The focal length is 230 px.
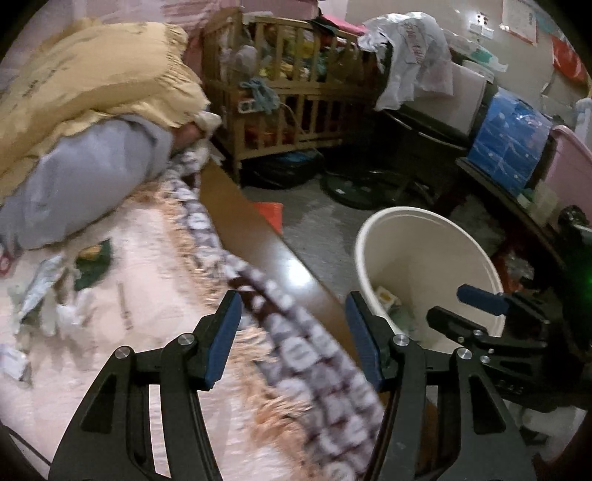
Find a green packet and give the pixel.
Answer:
(92, 259)

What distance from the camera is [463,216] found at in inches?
31.05

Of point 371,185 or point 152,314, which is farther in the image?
point 371,185

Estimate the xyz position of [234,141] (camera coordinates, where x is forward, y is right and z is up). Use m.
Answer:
(0.850, -0.237, 0.408)

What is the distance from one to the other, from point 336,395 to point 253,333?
0.086m

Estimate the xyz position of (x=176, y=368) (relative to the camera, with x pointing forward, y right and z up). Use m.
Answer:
(0.060, -0.039, -0.042)

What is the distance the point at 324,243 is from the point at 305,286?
0.689 metres

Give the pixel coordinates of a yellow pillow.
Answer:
(92, 74)

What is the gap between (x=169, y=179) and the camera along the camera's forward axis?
295 mm

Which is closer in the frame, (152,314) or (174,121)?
(152,314)

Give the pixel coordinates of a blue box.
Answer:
(506, 144)

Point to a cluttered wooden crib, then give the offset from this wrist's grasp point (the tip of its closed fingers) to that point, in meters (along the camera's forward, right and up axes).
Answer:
[288,96], offset (0.701, -0.017, 0.649)

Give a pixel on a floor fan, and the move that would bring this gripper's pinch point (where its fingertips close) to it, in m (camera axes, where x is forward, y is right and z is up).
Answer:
(362, 185), offset (1.056, 0.385, 0.340)

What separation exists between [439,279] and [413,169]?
997 millimetres

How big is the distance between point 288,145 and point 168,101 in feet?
2.638

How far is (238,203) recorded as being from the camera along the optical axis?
0.320 m

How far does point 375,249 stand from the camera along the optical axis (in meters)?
0.362

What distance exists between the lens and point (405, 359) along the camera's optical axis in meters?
0.064

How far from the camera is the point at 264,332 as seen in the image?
180 mm

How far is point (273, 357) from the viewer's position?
0.533ft

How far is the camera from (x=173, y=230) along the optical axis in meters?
0.240

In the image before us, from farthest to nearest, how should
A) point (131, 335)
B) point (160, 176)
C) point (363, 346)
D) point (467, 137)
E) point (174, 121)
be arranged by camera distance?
point (467, 137), point (160, 176), point (174, 121), point (131, 335), point (363, 346)
